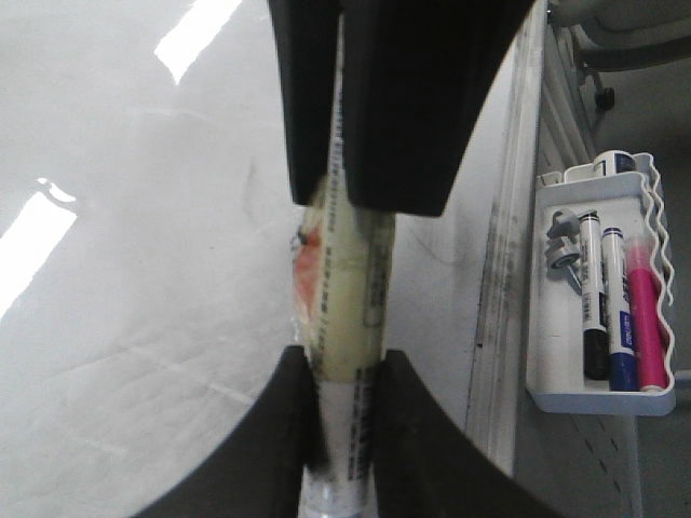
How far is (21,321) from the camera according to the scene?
173 millimetres

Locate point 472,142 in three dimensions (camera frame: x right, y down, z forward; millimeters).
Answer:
(70, -52, 295)

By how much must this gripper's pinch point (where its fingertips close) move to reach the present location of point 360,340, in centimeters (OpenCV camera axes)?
(0.3, -1.2, -0.7)

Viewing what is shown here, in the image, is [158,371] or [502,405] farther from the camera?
[502,405]

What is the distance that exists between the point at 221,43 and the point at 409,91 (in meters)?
0.23

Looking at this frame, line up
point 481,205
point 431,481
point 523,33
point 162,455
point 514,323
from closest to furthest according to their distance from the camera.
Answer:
point 431,481 → point 162,455 → point 514,323 → point 481,205 → point 523,33

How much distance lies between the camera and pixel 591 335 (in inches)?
14.71

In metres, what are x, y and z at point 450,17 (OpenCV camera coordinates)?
(0.015, -0.031, 0.077)

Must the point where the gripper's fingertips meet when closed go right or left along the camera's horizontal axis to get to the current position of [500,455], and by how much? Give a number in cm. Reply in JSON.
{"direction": "right", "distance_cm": 5.4}

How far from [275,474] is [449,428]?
0.094 ft

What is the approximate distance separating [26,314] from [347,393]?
0.405 ft

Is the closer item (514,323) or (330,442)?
(330,442)

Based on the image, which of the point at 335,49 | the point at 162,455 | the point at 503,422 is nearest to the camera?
the point at 335,49

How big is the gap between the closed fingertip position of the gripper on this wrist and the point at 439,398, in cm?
9.3

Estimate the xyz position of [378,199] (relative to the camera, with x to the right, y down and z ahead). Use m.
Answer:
(0.006, -0.007, 0.101)

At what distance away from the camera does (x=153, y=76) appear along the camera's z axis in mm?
256

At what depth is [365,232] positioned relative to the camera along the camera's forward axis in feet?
0.36

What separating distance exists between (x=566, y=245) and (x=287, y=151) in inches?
14.39

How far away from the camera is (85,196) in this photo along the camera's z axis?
0.677 ft

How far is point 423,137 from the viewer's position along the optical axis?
0.09 metres

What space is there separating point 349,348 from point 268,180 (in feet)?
0.46

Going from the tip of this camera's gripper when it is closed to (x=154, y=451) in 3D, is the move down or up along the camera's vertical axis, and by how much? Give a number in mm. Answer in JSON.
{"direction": "down", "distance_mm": 31}

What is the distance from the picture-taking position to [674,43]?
3.664ft

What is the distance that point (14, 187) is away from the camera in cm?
20.0

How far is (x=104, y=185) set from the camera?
21.2cm

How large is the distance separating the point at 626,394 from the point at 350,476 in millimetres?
279
